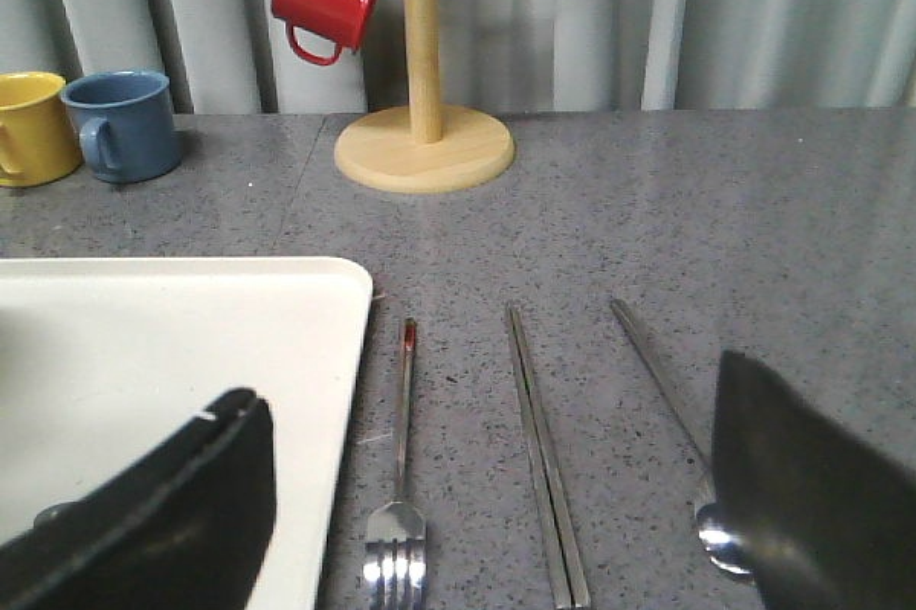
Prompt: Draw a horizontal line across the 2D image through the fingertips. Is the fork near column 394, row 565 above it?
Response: No.

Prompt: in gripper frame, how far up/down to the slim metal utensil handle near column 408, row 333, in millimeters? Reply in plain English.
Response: Go 134 mm down.

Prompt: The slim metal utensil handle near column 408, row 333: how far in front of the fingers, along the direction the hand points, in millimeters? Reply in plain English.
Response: Still 282 mm.

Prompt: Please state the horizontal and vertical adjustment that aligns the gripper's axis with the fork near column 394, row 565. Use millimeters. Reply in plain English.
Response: Shift it 40 mm left and 162 mm down.

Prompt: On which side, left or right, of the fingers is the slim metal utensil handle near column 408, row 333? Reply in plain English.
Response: Confirmed: left.

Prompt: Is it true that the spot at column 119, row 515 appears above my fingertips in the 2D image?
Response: No.

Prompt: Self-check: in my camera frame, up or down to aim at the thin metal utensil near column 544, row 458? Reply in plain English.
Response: Down from the camera's view.

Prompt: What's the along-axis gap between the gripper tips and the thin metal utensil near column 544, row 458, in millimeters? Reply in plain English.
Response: Roughly 196 mm.

